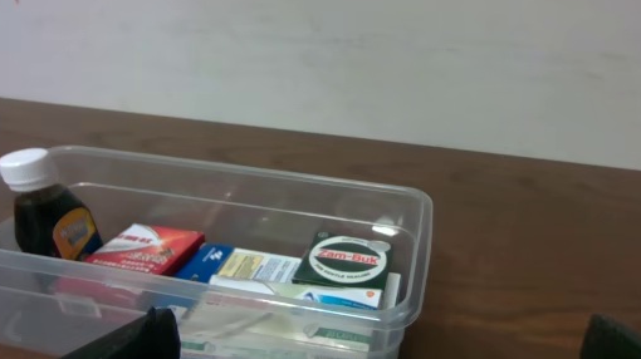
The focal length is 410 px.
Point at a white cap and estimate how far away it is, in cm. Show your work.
Location: (27, 167)
Opposite edges: (21, 150), (34, 190)
Size in pixels = √((34 - 21)² + (190 - 150)²) = 42 px
Physical size ≈ 3.0 cm
Distance = focal length × physical size / size in pixels = 410 × 3.0 / 42 = 29.3 cm
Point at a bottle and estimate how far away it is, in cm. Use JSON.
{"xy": [54, 226], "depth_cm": 30.4}
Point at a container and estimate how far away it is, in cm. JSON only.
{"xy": [259, 208], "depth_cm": 34.2}
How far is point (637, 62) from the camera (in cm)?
51.4
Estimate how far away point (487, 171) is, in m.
0.557
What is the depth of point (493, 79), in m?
0.556
